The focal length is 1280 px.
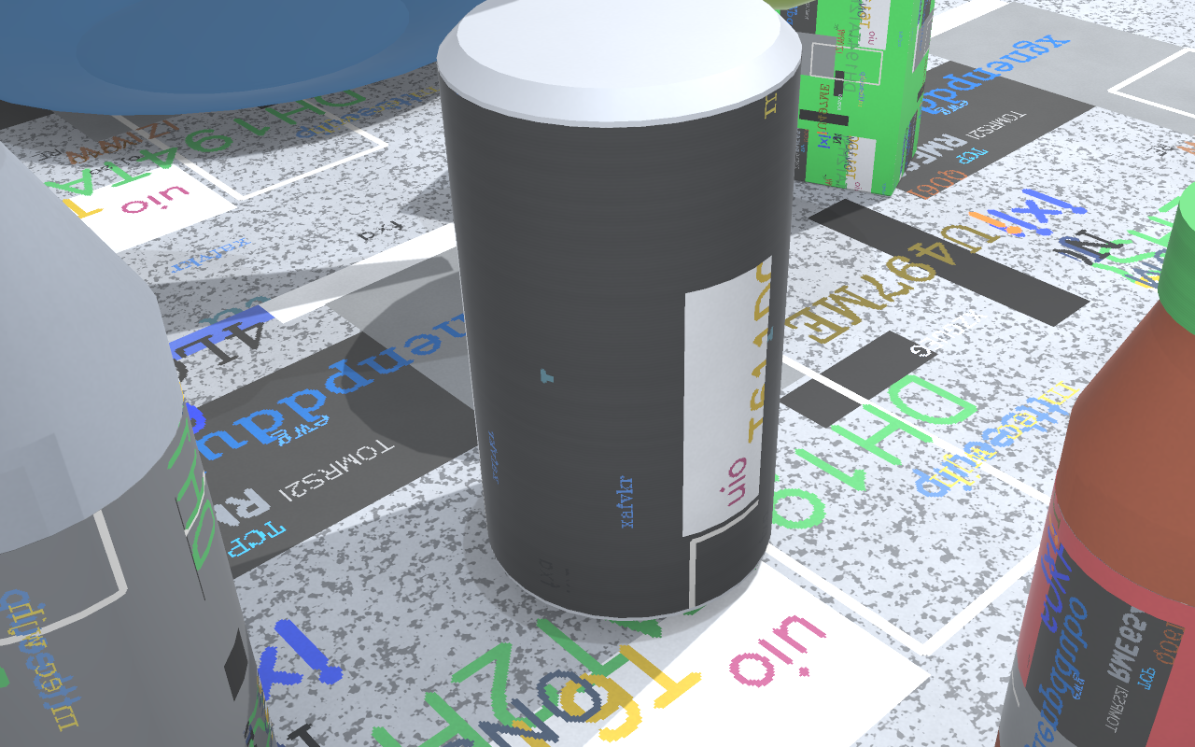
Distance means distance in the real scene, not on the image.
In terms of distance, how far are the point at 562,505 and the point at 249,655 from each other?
6.7cm

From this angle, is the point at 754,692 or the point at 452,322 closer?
the point at 754,692

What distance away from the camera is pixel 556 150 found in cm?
21.1

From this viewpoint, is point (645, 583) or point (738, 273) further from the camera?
point (645, 583)

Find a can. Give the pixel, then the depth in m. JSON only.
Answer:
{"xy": [624, 288], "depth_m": 0.224}

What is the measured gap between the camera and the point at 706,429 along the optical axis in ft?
0.810

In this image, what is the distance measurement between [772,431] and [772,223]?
5.3 centimetres

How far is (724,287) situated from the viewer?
23.0 cm

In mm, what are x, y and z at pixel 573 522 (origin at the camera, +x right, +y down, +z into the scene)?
(-5, 30, 259)

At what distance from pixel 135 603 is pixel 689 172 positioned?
109mm

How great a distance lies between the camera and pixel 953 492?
30.9 cm

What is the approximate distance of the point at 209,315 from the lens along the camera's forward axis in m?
0.384

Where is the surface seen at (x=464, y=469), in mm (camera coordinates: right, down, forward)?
(-33, 24, 321)

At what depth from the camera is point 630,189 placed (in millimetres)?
213

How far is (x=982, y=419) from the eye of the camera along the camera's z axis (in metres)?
0.331

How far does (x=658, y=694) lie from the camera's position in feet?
0.856

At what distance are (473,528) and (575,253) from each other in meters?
0.103

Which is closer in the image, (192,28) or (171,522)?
(171,522)
